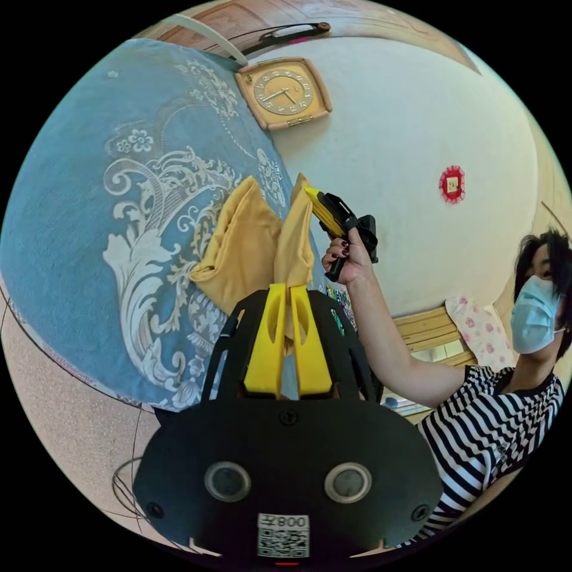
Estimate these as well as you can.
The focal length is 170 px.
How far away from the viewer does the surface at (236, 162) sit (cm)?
31.5 centimeters.
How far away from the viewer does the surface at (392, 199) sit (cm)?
83.0 centimeters.
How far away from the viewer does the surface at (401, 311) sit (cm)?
170.2 centimeters.
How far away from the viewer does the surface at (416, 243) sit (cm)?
103.6 centimeters.
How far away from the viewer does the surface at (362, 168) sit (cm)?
72.7 centimeters.
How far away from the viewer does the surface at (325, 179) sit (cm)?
80.9 centimeters.
